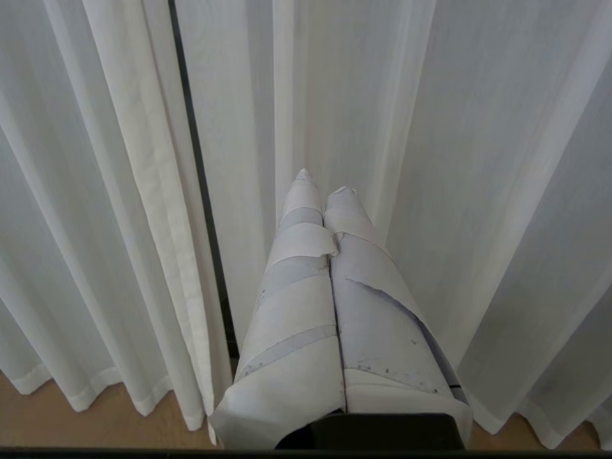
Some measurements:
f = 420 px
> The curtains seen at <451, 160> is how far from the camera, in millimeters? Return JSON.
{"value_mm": 684}
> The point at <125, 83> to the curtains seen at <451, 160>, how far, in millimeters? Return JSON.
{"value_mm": 506}
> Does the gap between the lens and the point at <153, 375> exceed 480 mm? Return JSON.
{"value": true}
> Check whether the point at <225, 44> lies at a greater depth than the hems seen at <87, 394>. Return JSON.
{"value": false}
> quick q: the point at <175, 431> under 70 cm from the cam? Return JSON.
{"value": false}
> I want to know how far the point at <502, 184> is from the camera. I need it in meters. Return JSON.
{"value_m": 0.687}
